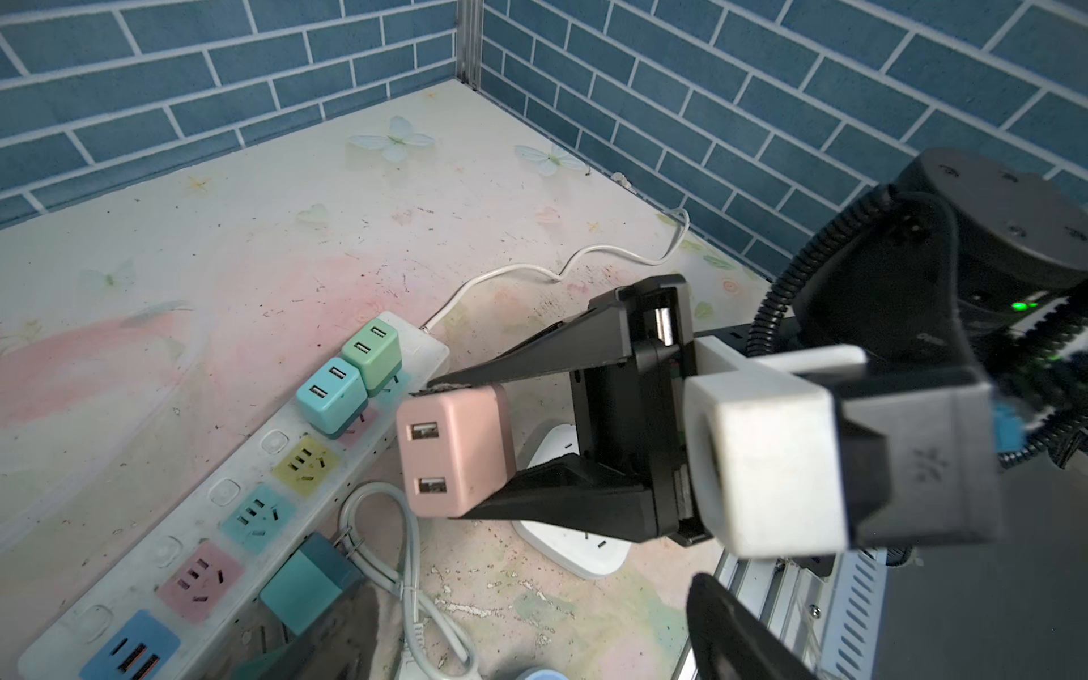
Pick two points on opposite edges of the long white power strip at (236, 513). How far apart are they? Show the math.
True span: about 8.2 cm
Edges: (205, 480), (283, 562)
Span in the image = sqrt((283 - 205)^2 + (562 - 480)^2) = 113 px
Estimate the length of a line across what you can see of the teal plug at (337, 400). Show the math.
True span: about 4.3 cm
Edges: (312, 375), (354, 417)
Span in the image = sqrt((354 - 312)^2 + (417 - 375)^2) = 59 px
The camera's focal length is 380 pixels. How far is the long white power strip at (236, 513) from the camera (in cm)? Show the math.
Depth = focal length * true span / span in the image = 380 * 8.2 / 113 = 27.6 cm
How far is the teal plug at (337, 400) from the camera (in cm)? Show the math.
Depth = focal length * true span / span in the image = 380 * 4.3 / 59 = 27.7 cm
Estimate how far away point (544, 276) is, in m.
0.481
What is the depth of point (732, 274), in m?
0.552
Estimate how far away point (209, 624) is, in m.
0.232
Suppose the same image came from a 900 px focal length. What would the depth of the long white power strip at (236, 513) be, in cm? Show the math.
Depth = focal length * true span / span in the image = 900 * 8.2 / 113 = 65.3 cm
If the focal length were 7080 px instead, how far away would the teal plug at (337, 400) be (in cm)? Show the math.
Depth = focal length * true span / span in the image = 7080 * 4.3 / 59 = 516.0 cm
